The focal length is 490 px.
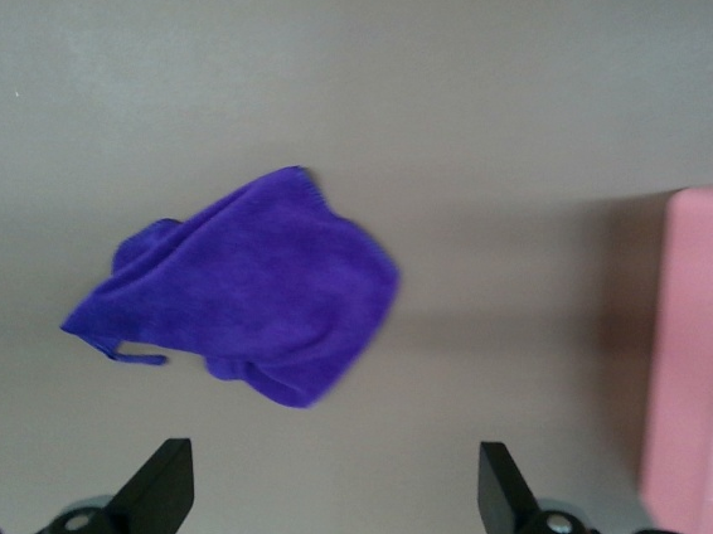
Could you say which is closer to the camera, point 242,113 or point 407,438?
point 242,113

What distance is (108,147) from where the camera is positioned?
0.386 metres

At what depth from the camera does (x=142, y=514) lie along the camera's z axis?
118 mm

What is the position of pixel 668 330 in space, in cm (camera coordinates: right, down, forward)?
(25.8, 5.3, 39.1)

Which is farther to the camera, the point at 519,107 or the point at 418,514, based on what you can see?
the point at 418,514

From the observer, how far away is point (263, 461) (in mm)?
458

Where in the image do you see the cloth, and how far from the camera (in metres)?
(239, 285), 0.399 metres

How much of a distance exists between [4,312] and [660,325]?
1.853 feet

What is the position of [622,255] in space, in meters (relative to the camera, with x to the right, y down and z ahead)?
(0.219, -0.010, 0.392)

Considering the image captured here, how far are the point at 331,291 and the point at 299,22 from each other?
204 millimetres

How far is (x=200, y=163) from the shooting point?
38.7 cm

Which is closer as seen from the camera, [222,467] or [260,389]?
[260,389]

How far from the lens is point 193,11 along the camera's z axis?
14.06 inches

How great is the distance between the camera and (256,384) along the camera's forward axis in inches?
16.83

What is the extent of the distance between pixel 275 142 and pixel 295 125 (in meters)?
0.021

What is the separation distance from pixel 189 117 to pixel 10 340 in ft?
0.844

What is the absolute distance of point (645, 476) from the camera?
44.2 cm

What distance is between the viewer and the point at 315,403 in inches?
17.31
